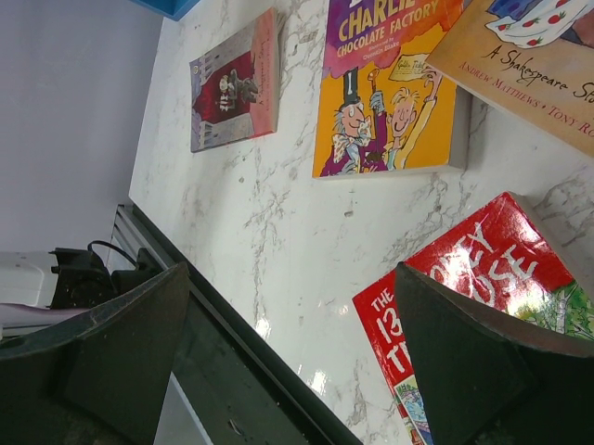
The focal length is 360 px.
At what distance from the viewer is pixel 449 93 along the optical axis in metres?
0.214

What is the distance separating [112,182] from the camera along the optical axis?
0.779m

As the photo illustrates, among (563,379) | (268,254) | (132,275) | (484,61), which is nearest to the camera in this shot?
(563,379)

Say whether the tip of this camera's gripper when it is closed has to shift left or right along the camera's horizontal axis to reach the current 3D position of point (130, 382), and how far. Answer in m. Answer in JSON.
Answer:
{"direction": "left", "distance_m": 0.043}

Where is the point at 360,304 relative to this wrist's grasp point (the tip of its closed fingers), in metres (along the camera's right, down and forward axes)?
(0.048, 0.037, 0.109)

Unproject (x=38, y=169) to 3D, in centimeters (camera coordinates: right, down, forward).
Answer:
(-49.5, -10.4, 69.1)

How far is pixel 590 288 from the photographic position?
0.163 m

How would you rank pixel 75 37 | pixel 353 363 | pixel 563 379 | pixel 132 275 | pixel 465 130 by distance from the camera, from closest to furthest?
1. pixel 563 379
2. pixel 465 130
3. pixel 353 363
4. pixel 132 275
5. pixel 75 37

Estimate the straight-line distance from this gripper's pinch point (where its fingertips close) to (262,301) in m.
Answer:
0.236

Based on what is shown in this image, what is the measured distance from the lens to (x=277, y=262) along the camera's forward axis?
361 millimetres

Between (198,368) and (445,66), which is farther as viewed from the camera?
(198,368)

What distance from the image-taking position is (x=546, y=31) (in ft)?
0.580

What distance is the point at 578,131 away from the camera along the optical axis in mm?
159

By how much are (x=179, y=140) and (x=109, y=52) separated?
28.8 centimetres

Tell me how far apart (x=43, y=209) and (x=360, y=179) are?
2.306ft

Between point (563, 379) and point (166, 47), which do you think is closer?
point (563, 379)

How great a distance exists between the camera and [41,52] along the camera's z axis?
63.3cm

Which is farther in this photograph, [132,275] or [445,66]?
[132,275]

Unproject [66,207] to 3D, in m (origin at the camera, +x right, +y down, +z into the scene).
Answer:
(-0.473, -0.033, 0.743)

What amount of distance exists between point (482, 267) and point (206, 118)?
1.332 ft

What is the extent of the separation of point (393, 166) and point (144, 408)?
19.7cm

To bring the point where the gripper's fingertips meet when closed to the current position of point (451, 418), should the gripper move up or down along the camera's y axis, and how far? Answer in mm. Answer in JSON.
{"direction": "down", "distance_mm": 32}

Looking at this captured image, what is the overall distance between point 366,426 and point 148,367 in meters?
0.213

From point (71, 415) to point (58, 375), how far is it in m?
0.011

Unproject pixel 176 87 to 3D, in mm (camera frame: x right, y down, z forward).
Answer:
(-198, -227, 603)

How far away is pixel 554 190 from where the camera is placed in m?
0.189

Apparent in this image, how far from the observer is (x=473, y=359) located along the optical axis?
8.4 cm
